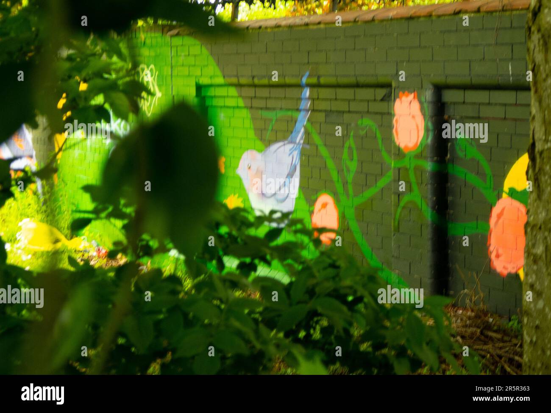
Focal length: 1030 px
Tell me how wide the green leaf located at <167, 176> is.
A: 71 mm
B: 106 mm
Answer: A: 71 mm
